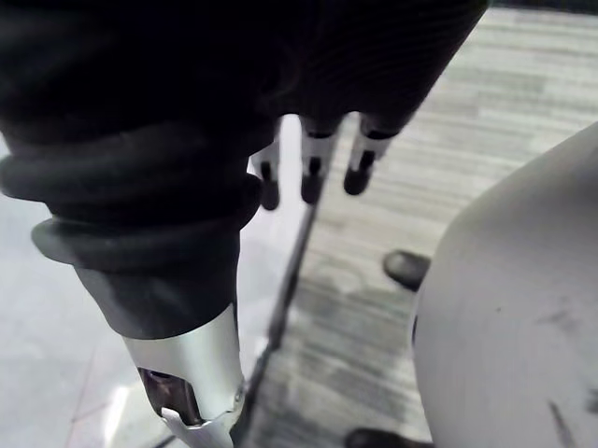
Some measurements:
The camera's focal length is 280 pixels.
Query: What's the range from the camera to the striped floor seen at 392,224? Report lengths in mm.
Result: Approx. 604 millimeters
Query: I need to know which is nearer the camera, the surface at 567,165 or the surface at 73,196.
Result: The surface at 73,196
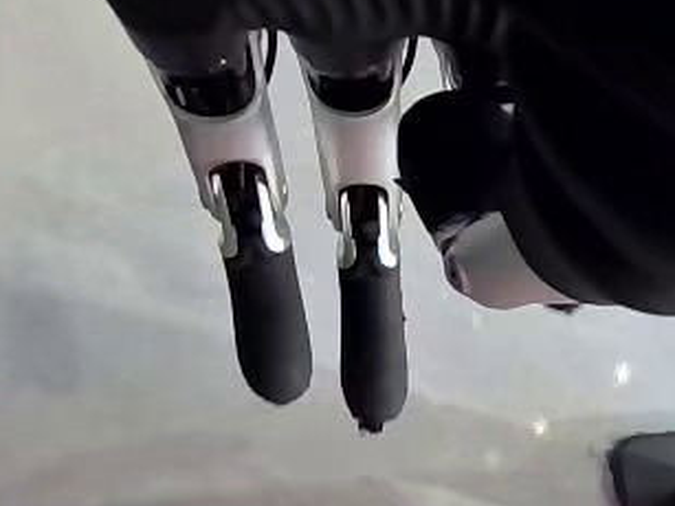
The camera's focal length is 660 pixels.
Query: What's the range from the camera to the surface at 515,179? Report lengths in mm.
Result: Approx. 80 millimeters
